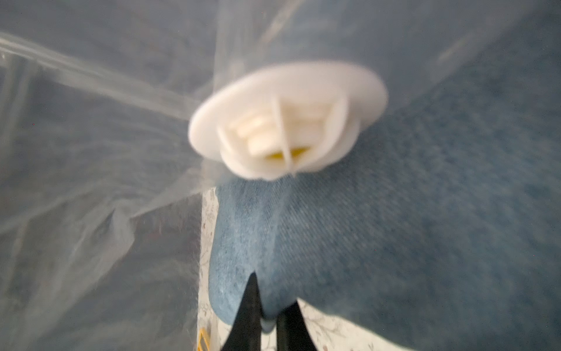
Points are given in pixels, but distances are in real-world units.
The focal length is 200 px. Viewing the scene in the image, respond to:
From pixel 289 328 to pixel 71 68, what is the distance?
0.676 metres

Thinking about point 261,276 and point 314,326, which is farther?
point 314,326

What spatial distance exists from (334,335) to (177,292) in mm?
438

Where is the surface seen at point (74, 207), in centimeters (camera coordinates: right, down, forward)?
(-42.2, 6.7, 41.5)

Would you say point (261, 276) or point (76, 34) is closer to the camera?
point (261, 276)

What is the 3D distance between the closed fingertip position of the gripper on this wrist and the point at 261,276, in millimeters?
15

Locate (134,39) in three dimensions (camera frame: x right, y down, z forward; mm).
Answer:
(-303, -271, 427)

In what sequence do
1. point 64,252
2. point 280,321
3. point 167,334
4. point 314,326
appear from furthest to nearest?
point 167,334, point 64,252, point 314,326, point 280,321

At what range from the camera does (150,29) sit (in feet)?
1.335

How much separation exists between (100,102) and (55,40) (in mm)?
128

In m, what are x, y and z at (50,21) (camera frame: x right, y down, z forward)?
(-0.442, -0.279, 0.387)

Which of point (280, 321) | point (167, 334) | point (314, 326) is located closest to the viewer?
point (280, 321)

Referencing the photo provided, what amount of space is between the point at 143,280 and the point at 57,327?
13.9 centimetres

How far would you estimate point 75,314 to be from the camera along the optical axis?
0.382 m

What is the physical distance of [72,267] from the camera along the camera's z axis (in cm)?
39.3

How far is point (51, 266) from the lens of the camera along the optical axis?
0.377m

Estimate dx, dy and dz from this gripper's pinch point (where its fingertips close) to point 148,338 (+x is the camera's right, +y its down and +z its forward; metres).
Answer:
(-0.280, 0.293, 0.342)

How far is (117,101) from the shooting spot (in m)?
0.505

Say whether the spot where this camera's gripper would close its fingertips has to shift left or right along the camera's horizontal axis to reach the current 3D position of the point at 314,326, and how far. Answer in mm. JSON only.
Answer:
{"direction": "right", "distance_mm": 42}

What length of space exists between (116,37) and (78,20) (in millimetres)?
59

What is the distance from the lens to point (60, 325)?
36.7 cm

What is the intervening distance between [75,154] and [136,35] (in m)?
0.277

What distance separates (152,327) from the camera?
0.445 meters

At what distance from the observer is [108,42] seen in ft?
1.424

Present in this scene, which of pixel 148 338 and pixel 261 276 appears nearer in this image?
pixel 261 276

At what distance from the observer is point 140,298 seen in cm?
44.5

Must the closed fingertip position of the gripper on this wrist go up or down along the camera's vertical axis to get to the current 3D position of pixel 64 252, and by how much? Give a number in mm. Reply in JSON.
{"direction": "down", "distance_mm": 98}
